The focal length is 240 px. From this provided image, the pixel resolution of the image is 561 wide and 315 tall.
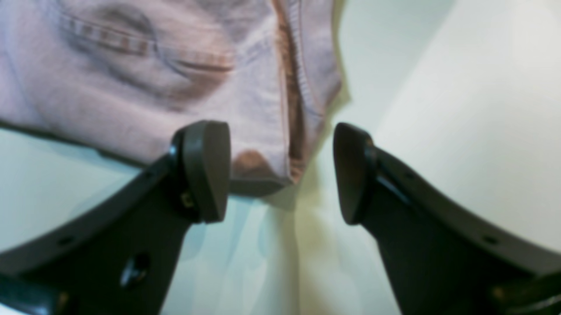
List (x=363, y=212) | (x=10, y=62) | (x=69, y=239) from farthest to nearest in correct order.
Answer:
(x=10, y=62) → (x=363, y=212) → (x=69, y=239)

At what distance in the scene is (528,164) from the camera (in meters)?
0.168

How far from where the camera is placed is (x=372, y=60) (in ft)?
0.512

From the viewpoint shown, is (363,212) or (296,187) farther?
(296,187)

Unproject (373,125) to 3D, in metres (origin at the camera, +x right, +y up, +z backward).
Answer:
(0.060, 0.021, -0.155)

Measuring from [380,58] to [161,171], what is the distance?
147 millimetres

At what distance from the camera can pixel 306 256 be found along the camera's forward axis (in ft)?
0.483

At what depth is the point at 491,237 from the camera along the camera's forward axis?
0.052 meters

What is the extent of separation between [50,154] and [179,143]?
0.379 feet

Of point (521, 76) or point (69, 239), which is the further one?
point (521, 76)

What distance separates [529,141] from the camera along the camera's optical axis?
168 mm

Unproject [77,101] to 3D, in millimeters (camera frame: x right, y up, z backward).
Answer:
(-106, 29, -124)

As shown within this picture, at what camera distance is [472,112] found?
164 mm

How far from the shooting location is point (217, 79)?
136 millimetres

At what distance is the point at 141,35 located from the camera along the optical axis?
0.399 ft

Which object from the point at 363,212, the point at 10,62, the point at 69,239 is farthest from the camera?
the point at 10,62

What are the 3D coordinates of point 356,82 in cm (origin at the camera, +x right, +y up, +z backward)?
(4.8, 4.9, -15.5)

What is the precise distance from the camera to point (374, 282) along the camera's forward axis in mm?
153

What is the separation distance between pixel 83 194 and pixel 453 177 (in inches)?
9.10

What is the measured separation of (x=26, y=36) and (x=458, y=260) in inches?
8.18

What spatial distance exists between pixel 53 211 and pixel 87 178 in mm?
26

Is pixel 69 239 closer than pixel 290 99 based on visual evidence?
Yes

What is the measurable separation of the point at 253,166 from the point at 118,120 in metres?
0.078
